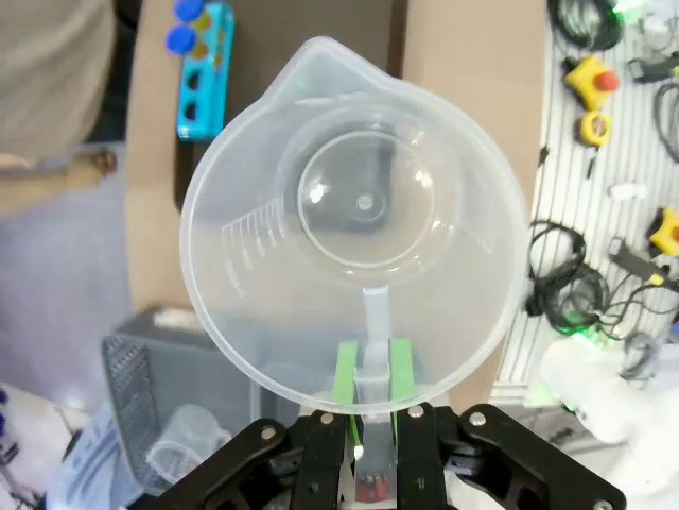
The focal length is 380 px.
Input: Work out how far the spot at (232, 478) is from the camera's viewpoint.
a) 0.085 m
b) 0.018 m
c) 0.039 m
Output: a
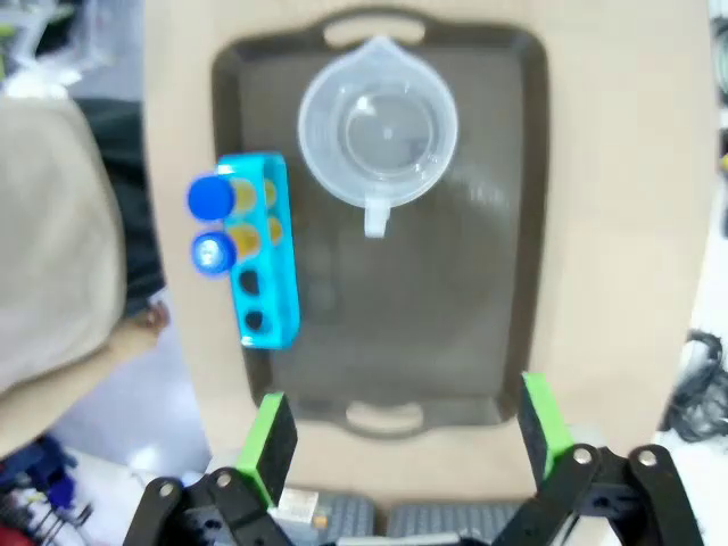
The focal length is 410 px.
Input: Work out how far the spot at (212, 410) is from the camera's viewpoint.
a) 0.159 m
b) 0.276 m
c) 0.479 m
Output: c
